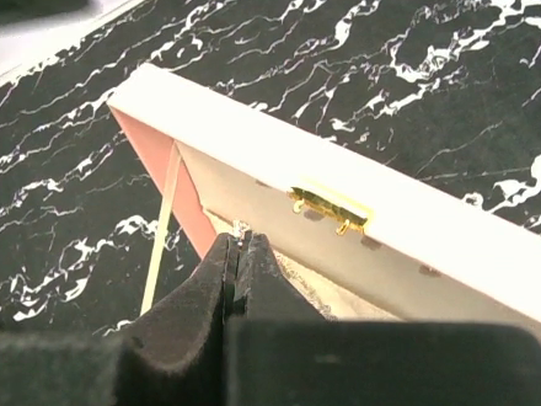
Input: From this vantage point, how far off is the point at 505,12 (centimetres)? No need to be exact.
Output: approximately 48 centimetres
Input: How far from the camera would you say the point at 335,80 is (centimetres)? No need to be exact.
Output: approximately 49 centimetres
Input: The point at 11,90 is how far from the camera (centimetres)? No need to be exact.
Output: approximately 60 centimetres
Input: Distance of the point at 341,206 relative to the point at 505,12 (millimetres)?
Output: approximately 387 millimetres
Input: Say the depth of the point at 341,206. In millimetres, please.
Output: approximately 186 millimetres
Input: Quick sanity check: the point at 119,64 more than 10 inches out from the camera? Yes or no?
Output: yes
